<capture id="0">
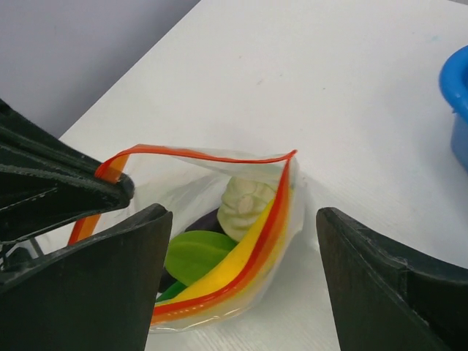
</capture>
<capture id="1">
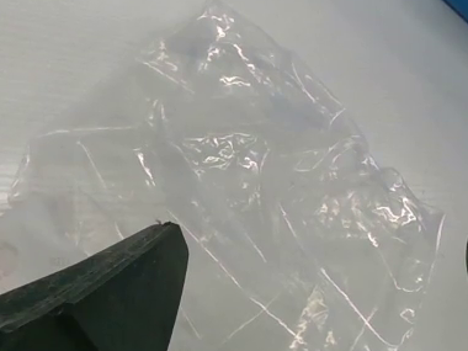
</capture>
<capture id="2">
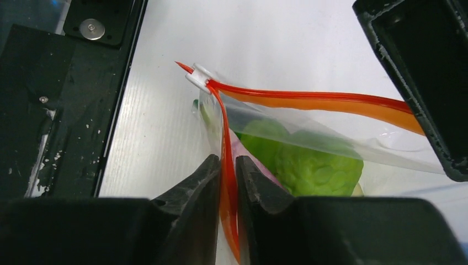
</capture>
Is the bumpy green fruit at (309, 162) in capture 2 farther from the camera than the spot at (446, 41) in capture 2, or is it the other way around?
The bumpy green fruit at (309, 162) in capture 2.

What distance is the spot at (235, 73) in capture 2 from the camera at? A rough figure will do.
~0.36 m.

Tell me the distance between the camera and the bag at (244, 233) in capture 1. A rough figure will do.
~0.34 m.

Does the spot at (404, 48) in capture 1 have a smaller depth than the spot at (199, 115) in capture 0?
Yes.

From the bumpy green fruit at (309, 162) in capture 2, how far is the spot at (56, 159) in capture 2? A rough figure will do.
~0.29 m.

